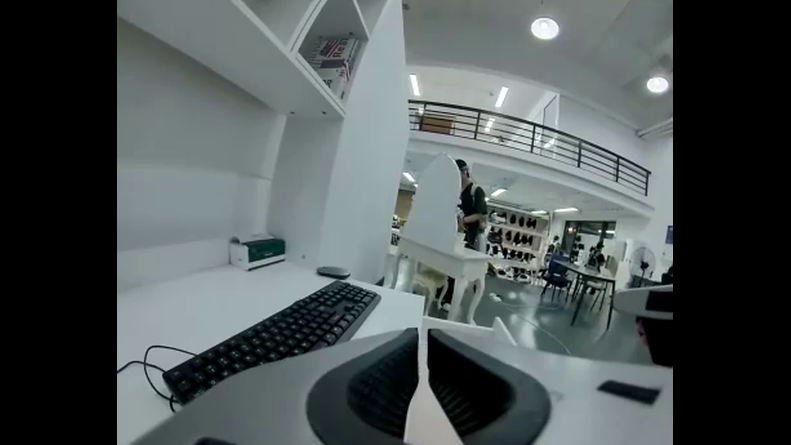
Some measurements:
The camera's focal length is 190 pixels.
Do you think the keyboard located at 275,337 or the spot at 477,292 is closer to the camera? the keyboard located at 275,337
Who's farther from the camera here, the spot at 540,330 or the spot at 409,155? the spot at 409,155
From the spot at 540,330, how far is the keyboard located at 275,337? 2.70 m
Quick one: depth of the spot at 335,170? 0.62 m
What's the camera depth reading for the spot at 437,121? 4.23 m
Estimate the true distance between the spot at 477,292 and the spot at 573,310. 2.53 m
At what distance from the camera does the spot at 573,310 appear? 2.34 m
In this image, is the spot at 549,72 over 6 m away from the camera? no
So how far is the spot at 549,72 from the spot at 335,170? 5.38 m
